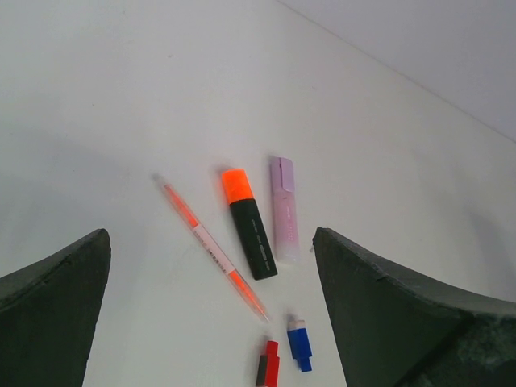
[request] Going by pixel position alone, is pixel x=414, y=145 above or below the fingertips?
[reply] above
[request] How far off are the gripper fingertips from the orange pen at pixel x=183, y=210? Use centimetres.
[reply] 15.8
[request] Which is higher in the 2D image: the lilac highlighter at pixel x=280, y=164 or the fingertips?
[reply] the lilac highlighter at pixel x=280, y=164
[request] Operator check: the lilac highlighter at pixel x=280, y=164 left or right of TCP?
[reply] right
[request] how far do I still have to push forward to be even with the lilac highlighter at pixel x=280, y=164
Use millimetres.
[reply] 182
